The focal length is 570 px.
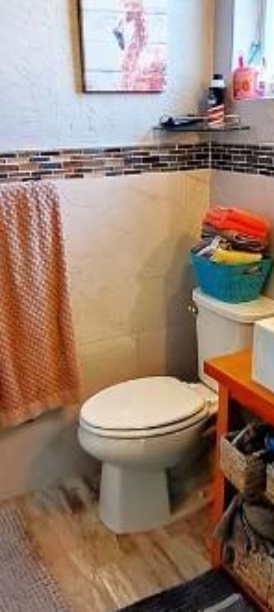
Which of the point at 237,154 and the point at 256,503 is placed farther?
the point at 237,154

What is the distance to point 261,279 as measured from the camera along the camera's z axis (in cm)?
186

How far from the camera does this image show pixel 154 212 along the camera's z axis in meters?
2.06

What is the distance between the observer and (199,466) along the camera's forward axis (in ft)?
7.07

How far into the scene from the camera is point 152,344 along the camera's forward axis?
2.19 m

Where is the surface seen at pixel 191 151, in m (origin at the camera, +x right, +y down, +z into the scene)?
(0.20, -0.53, 2.09)

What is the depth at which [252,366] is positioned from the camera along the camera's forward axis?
53.5 inches

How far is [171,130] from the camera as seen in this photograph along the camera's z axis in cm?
201

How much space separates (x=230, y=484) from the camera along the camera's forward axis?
62.5 inches

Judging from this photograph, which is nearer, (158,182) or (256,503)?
(256,503)

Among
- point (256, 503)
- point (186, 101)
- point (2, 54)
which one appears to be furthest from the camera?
point (186, 101)

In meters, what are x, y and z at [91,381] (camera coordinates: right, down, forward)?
(-0.17, 0.29, 2.10)

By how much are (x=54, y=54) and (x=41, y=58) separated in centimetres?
4

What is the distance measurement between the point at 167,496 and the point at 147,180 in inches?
42.9

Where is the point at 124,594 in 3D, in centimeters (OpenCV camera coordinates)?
(-4, 87, 161)

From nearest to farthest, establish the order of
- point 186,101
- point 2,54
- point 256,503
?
point 256,503, point 2,54, point 186,101

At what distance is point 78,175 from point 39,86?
10.8 inches

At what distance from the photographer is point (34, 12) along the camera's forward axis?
1730 mm

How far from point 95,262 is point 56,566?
101 centimetres

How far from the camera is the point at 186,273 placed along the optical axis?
2184 millimetres

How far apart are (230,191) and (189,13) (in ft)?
1.88

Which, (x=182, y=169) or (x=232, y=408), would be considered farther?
(x=182, y=169)

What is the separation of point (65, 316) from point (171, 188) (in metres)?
0.60
